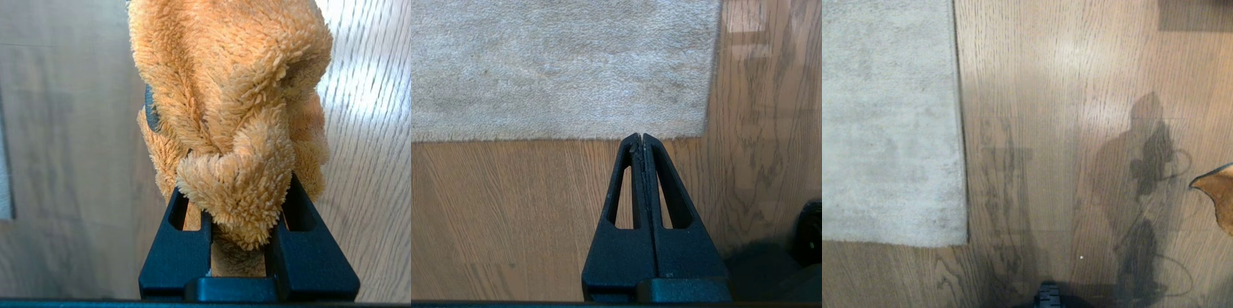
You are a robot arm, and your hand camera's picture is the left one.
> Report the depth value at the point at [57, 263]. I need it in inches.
22.4 in, roughly.
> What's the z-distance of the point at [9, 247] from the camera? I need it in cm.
Maybe 60.5 cm.
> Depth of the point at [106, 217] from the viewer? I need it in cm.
About 49.2 cm from the camera.
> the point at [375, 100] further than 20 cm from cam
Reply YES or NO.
YES
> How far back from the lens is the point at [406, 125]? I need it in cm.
Around 31.6 cm.
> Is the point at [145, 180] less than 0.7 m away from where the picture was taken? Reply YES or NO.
YES
